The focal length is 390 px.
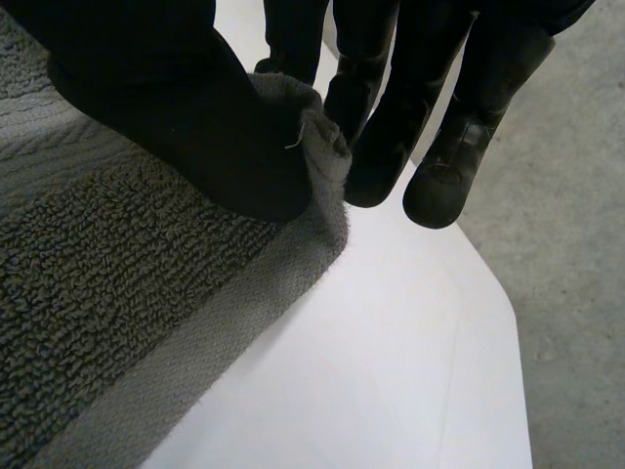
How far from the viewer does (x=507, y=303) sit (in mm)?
555

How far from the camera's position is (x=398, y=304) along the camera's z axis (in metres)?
0.289

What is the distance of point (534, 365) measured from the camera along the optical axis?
1.983 feet

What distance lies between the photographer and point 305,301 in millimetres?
210

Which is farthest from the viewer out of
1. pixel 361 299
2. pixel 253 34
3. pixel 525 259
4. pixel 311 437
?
pixel 525 259

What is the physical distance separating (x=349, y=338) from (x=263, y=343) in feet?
0.218

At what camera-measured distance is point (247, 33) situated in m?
0.368

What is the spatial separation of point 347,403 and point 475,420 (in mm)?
155

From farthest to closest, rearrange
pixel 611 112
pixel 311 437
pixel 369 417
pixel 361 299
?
1. pixel 611 112
2. pixel 361 299
3. pixel 369 417
4. pixel 311 437

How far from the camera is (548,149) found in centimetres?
49.7

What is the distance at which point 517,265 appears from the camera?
1.848 ft

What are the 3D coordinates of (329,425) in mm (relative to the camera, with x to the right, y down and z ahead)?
(10, 90, 178)

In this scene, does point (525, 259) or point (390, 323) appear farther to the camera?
point (525, 259)

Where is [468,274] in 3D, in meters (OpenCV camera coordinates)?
(0.197, 0.053, 0.475)

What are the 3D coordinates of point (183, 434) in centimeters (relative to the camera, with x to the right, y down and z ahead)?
(-4.2, 6.8, 12.9)

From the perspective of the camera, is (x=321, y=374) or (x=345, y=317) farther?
(x=345, y=317)

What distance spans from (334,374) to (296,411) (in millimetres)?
36

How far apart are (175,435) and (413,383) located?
170 millimetres

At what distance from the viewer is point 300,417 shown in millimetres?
168

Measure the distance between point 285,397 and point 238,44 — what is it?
0.982 ft

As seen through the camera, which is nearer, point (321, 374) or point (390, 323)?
point (321, 374)

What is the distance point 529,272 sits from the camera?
559 mm

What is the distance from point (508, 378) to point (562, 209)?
0.256m
